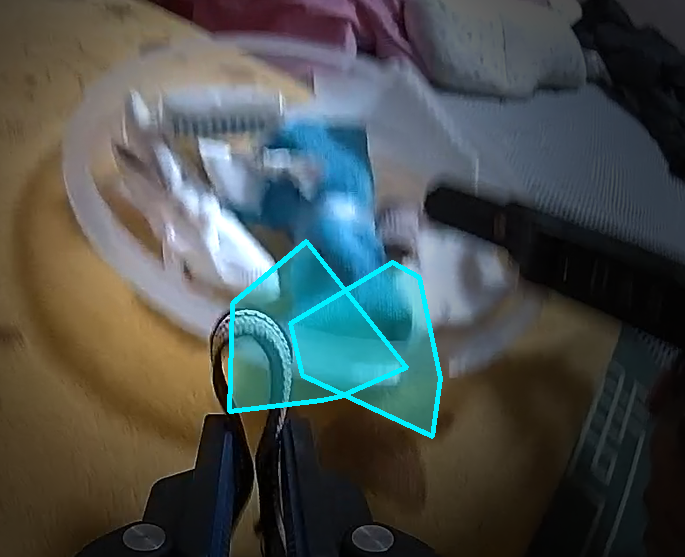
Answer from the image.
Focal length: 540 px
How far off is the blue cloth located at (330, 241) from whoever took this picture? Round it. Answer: 19 cm
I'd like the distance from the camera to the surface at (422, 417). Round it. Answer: 20 cm
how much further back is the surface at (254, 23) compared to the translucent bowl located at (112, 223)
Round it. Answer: 83 cm
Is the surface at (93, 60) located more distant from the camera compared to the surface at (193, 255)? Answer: Yes
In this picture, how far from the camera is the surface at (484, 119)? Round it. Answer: 110 cm
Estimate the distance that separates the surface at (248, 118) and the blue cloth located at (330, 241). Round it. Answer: 6 cm
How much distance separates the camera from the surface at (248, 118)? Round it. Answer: 21 cm
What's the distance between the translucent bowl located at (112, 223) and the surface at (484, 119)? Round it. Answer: 106 cm
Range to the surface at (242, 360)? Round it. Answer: 19 cm
